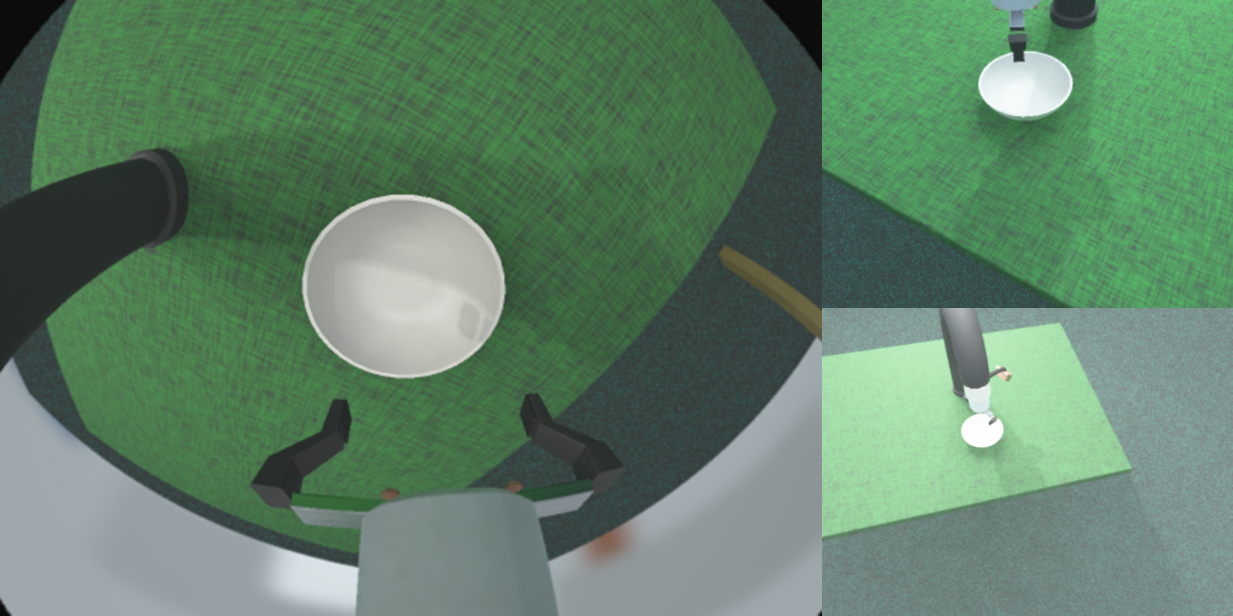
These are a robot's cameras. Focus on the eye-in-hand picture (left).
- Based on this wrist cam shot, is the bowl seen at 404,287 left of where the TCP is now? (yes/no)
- Yes
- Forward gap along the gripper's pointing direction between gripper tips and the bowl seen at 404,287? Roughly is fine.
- About 13 cm
